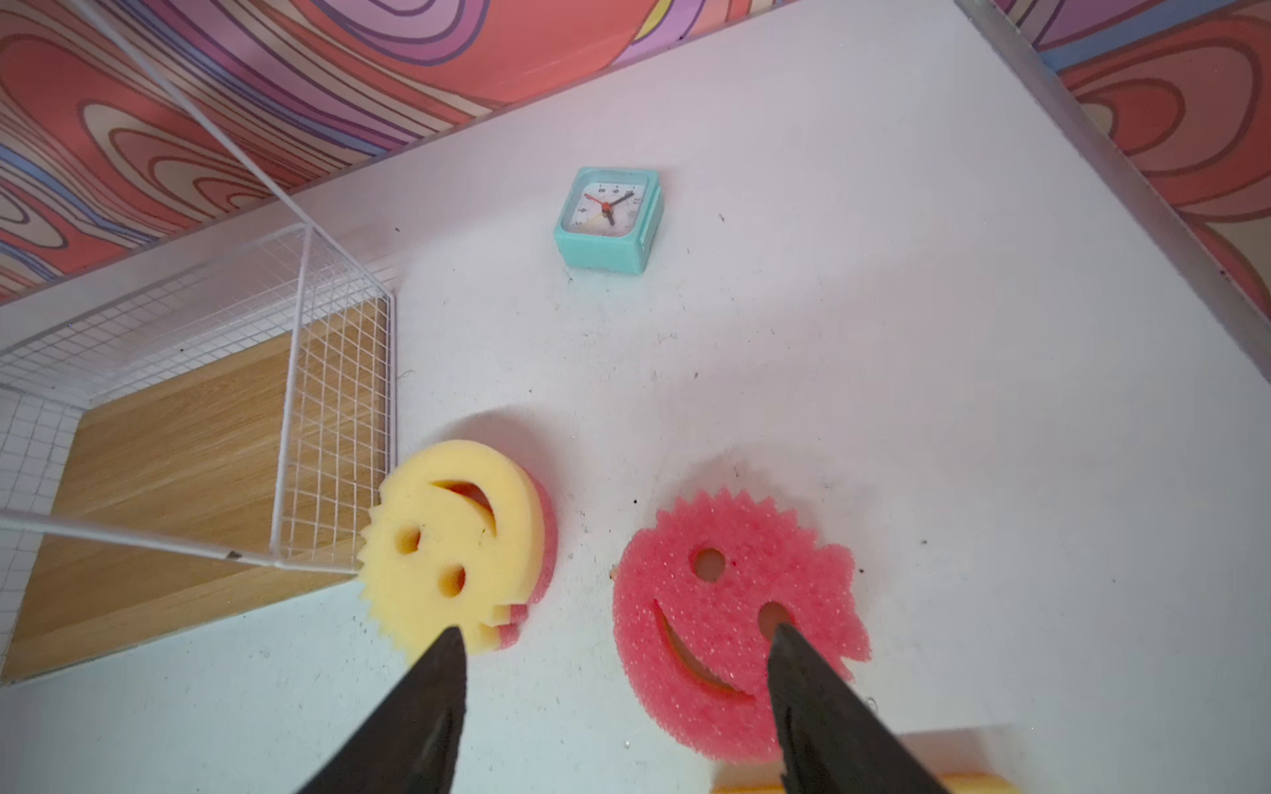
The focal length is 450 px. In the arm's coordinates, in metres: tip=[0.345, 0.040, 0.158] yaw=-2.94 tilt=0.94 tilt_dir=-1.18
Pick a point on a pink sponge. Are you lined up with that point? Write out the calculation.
Pink sponge: at (722, 619)
Going straight down, the gripper lands at: (669, 634)
Gap right in the image ≈ 0.023 m
Gap up in the image ≈ 0.006 m
Image right, in the arm's axes = (cos(yaw), sin(yaw)) = (cos(-2.94), sin(-2.94)) = (-0.980, -0.200)
Image up, in the arm's axes = (-sin(yaw), cos(yaw)) = (0.200, -0.980)
Move = gap right * image right + gap up * image up = 0.023 * (-0.980, -0.200) + 0.006 * (0.200, -0.980) = (-0.021, -0.010) m
Goal = tip + move = (0.345, 0.040) + (-0.021, -0.010) = (0.324, 0.030) m
Length of the move = sqrt((-0.021)^2 + (-0.010)^2) = 0.023 m
Lined up (within 0.02 m)? 0.023 >= 0.02, so no
